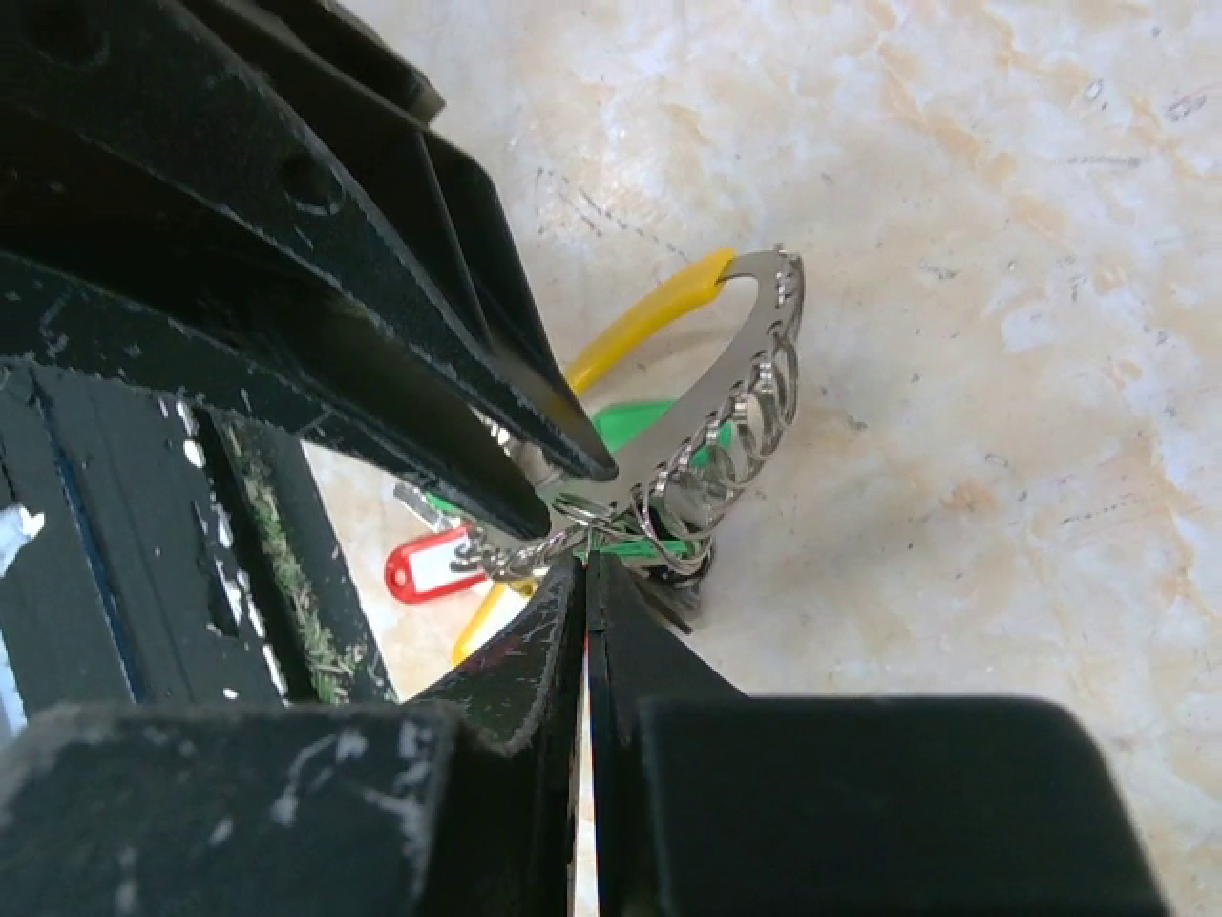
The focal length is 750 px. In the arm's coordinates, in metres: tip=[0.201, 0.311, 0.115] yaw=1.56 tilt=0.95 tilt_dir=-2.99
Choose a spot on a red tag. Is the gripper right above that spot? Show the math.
Red tag: at (417, 564)
Where the gripper would land: (664, 543)
Offset right in the image ≈ -0.091 m
Offset up in the image ≈ -0.010 m
Image right, in the arm's axes = (cos(yaw), sin(yaw)) = (cos(1.56), sin(1.56)) = (0.011, 1.000)
Image up, in the arm's axes = (-sin(yaw), cos(yaw)) = (-1.000, 0.011)
Move = offset right × image right + offset up × image up = -0.091 × (0.011, 1.000) + (-0.010) × (-1.000, 0.011) = (0.009, -0.091) m
Target = tip + move = (0.201, 0.311) + (0.009, -0.091) = (0.210, 0.220) m
Length of the move = √(0.009² + (-0.091)²) = 0.091 m
Lined up (within 0.02 m)? 0.091 ≥ 0.02, so no
